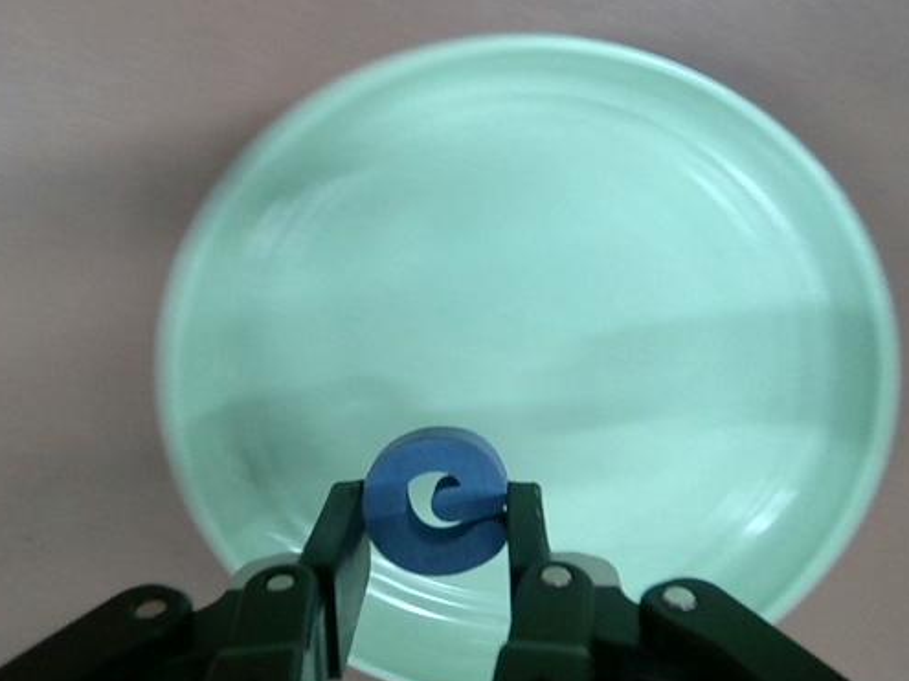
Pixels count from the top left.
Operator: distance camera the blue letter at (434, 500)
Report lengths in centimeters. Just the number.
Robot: 14.5
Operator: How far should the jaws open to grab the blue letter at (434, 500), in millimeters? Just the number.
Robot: 29
